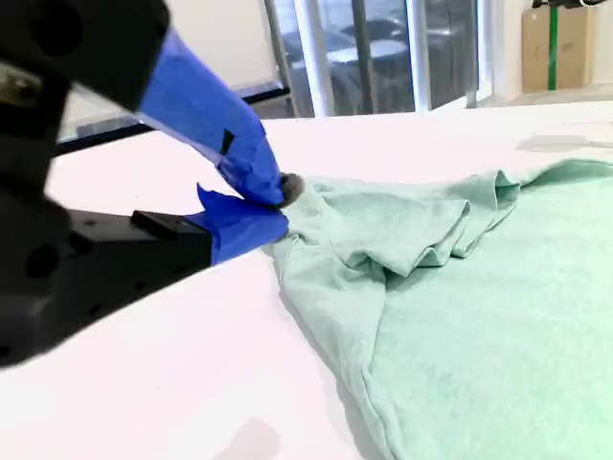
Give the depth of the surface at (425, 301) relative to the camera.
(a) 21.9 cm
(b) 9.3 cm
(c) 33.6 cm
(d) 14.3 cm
(d)

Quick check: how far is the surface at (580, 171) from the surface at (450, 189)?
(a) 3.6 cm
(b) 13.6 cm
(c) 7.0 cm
(c)

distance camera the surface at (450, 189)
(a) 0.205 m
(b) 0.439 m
(a)

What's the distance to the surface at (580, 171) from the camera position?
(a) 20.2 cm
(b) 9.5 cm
(a)

